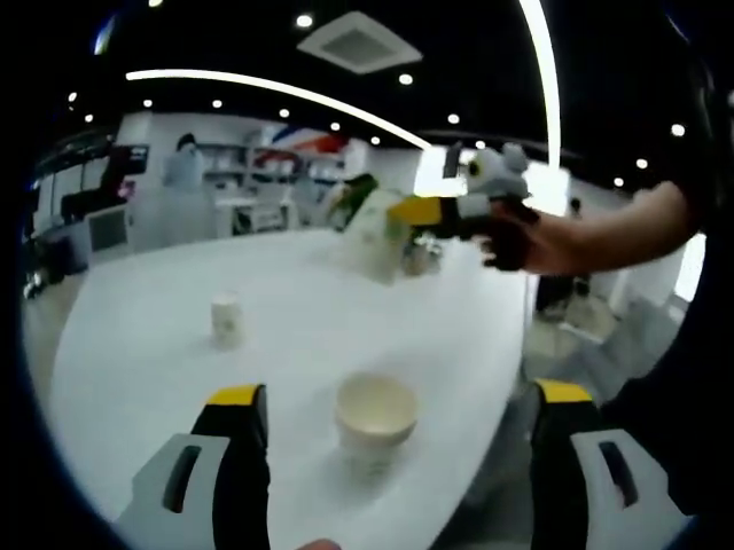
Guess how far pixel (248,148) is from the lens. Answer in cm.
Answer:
375.5
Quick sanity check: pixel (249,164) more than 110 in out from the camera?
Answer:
Yes
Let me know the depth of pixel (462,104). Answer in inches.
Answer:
127.5
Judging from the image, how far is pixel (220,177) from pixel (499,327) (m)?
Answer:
5.082
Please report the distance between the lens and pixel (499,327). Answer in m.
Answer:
0.577
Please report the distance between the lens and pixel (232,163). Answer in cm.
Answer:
358.9
